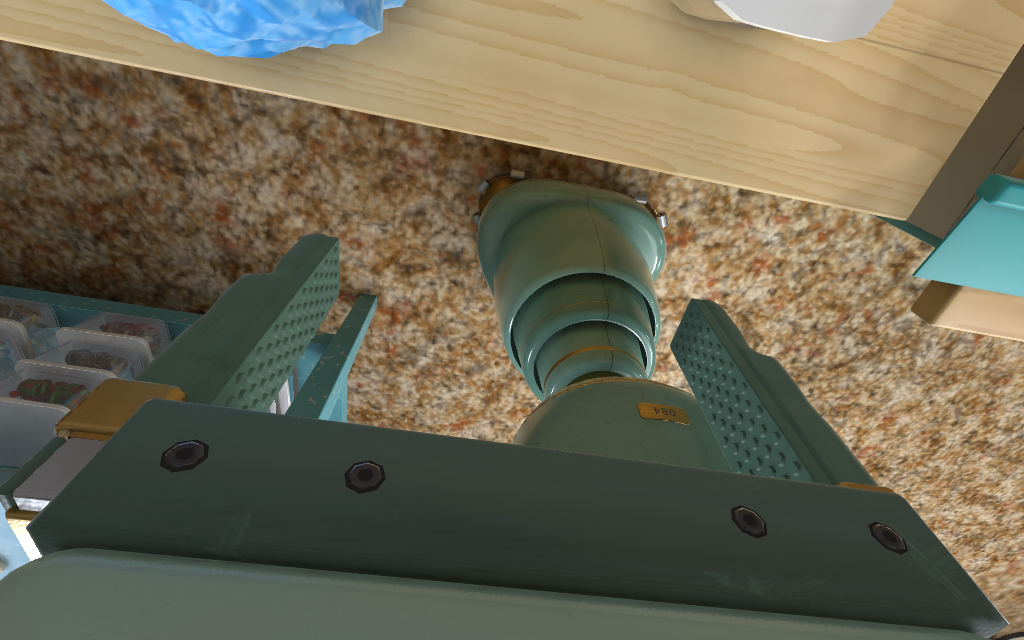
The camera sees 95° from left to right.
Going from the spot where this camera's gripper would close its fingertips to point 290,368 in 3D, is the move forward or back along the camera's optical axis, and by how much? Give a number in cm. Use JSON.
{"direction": "back", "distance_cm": 3.9}

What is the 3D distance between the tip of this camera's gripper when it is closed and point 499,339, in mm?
1434

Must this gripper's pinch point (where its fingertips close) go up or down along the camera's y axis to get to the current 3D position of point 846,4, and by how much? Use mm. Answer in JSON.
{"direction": "up", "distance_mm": 175}

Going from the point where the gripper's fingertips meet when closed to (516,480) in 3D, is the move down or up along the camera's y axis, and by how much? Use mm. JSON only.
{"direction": "down", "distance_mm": 29}

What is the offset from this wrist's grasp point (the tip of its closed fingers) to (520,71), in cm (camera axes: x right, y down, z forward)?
(0.6, -20.1, 24.6)

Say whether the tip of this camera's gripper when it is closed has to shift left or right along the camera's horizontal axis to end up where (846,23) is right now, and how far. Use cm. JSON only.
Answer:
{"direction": "right", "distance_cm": 19.6}

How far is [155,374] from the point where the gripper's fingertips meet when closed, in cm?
9.6

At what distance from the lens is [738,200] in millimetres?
1340

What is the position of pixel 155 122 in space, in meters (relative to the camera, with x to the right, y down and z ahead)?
(-0.915, -0.507, 1.215)

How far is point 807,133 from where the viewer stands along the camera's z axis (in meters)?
0.428

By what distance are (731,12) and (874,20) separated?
8.4 centimetres

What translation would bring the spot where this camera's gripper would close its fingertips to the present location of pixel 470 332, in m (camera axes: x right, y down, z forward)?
(-0.139, 0.049, 1.416)

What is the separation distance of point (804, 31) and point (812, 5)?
0.042ft

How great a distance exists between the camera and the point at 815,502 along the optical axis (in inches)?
2.69

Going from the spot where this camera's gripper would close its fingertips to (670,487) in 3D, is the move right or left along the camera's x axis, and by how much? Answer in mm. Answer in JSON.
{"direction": "right", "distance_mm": 20}

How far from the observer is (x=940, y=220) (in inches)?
21.87

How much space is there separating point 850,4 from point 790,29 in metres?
0.033

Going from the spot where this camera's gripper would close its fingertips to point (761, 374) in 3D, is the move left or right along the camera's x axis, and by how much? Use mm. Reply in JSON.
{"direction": "right", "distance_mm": 61}

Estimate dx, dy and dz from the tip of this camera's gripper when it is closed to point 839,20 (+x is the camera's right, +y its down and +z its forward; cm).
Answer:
(19.1, -16.8, 12.5)

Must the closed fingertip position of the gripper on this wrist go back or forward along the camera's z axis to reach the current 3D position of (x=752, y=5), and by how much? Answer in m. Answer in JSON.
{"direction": "forward", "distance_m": 0.121}
